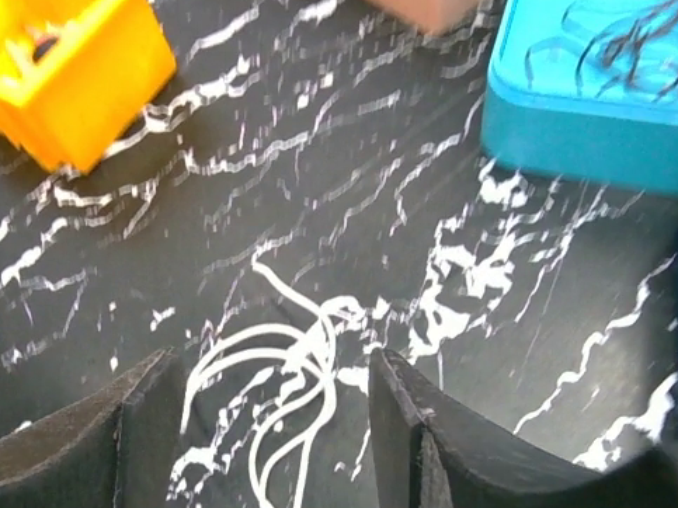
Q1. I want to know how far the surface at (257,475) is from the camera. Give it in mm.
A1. Approximately 278 millimeters

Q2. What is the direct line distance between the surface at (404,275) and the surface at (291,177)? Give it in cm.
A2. Approximately 9.4 centimeters

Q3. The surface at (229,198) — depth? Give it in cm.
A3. Approximately 36.1 centimeters

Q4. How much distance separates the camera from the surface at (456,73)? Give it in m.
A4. Approximately 0.387 meters

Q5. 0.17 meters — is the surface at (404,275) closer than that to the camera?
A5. Nope

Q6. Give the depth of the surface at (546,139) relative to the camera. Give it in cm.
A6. Approximately 31.8 centimeters

